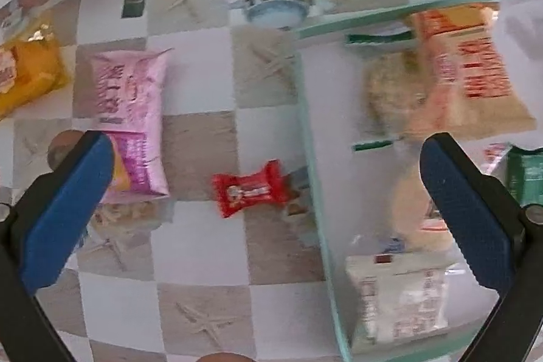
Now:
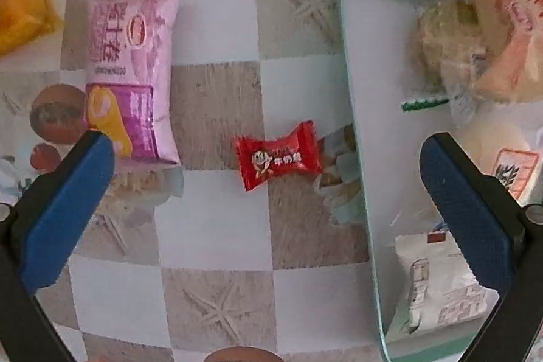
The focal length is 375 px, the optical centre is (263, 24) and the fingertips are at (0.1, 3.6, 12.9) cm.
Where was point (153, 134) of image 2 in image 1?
[147, 172]
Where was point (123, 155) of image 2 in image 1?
[122, 188]
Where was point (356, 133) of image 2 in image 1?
[313, 171]
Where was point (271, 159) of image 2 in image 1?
[242, 192]
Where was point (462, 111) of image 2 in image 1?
[407, 149]
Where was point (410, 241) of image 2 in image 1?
[359, 262]
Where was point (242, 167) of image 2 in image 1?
[221, 198]
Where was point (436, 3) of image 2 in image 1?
[384, 56]
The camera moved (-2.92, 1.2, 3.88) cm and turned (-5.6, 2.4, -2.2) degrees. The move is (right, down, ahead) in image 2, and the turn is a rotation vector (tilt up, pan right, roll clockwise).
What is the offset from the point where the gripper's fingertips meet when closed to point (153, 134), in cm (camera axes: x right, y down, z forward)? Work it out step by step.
In image 1: (147, 172)
Lens distortion: too large to triangulate
Depth by eye ~ 17.5 cm
Right of the camera ~ -5.5 cm
Down from the camera ~ 5.5 cm
Offset = (right, down, depth) - fingertips = (-5.5, 5.5, 17.5) - (0.1, 3.6, 12.9) = (-5.6, 1.9, 4.6) cm
Would closing now pinch that exact spot? no
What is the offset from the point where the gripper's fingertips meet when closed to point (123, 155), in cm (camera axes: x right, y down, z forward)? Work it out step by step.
In image 1: (122, 188)
Lens distortion: too large to triangulate
Depth by eye ~ 17.5 cm
Right of the camera ~ -7.2 cm
Down from the camera ~ 6.7 cm
Offset = (right, down, depth) - fingertips = (-7.2, 6.7, 17.5) - (0.1, 3.6, 12.9) = (-7.3, 3.1, 4.6) cm
Would closing now pinch that exact spot? no
